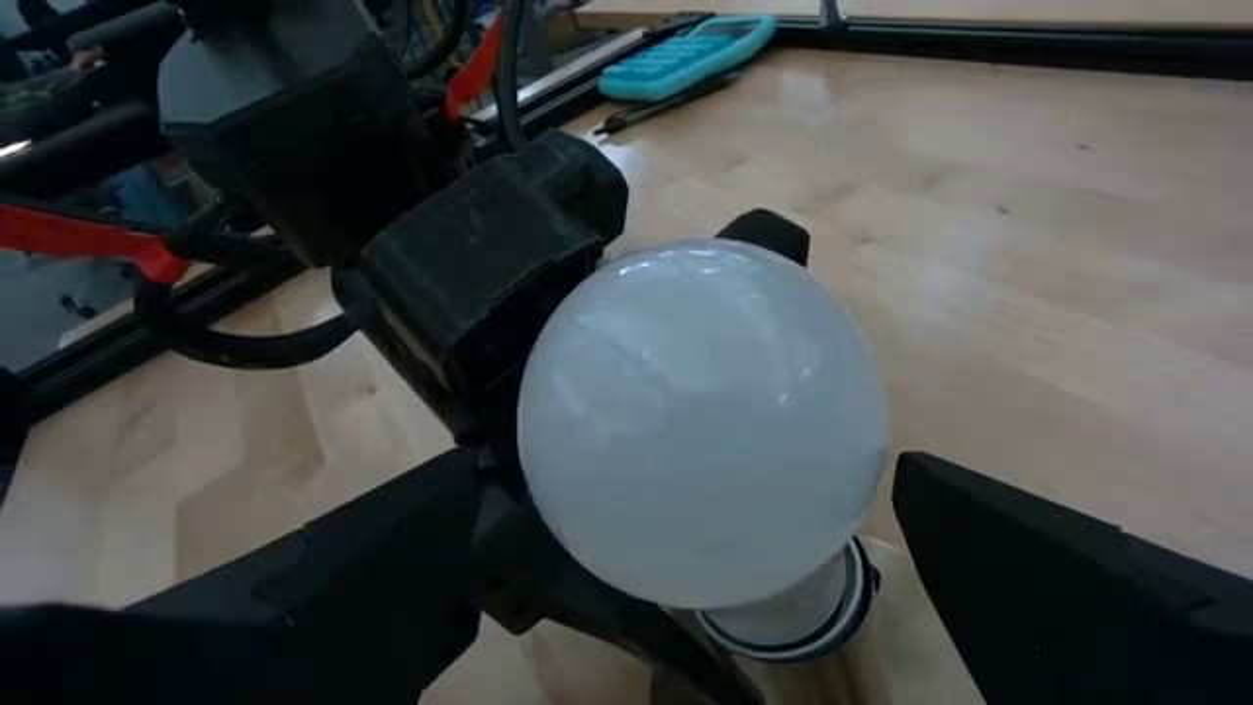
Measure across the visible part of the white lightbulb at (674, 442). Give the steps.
Real size ≈ 5.6 cm
Edges: (518, 433), (887, 455)
Size in pixels = √((887 − 518)² + (455 − 433)²) = 370 px
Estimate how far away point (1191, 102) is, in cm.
35.1
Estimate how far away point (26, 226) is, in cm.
17.1
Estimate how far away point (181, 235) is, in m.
0.179
